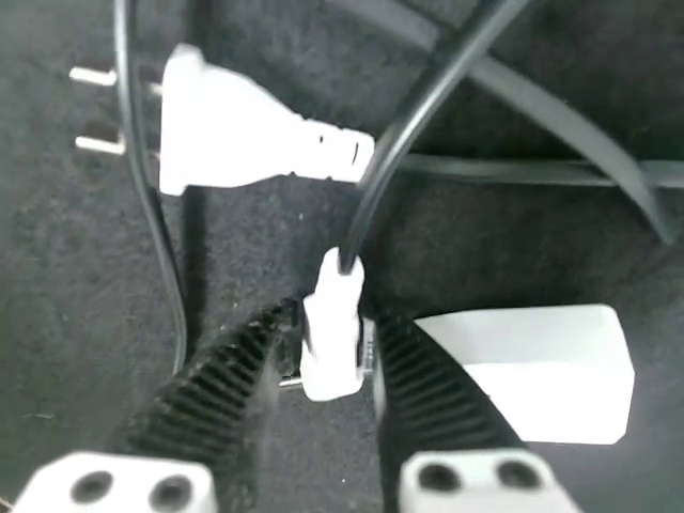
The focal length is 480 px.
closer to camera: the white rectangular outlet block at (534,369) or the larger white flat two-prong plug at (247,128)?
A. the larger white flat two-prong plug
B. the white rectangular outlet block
A. the larger white flat two-prong plug
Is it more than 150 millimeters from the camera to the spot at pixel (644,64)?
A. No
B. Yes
A. No
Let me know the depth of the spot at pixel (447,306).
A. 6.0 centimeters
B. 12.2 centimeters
B. 12.2 centimeters
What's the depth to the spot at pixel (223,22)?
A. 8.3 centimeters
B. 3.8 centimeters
A. 8.3 centimeters
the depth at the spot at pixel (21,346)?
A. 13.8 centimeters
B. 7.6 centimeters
A. 13.8 centimeters
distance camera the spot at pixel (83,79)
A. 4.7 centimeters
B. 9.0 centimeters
B. 9.0 centimeters
